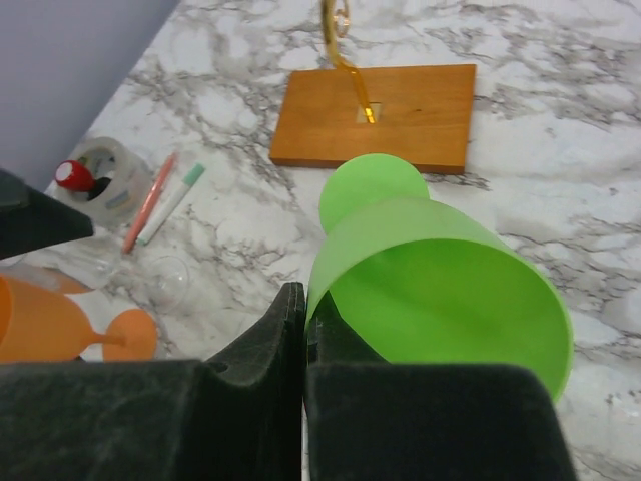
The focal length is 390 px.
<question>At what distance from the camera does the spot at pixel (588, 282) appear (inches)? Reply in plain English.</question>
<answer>The depth of the spot at pixel (588, 282) is 13.1 inches.</answer>
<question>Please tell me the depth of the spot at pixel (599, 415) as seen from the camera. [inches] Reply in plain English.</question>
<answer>The camera is separated from the spot at pixel (599, 415) by 11.9 inches.</answer>
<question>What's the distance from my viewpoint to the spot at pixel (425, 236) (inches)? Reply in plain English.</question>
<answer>Measured from the camera, the spot at pixel (425, 236) is 4.2 inches away.</answer>
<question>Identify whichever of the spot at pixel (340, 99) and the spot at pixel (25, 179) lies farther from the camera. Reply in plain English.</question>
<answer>In this photo, of the spot at pixel (340, 99) and the spot at pixel (25, 179), the more distant one is the spot at pixel (25, 179).</answer>
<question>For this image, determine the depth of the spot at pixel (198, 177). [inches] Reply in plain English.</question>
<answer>The image puts the spot at pixel (198, 177) at a depth of 19.3 inches.</answer>
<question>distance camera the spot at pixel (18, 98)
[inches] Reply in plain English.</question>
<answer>From the lens, the spot at pixel (18, 98) is about 21.1 inches away.</answer>
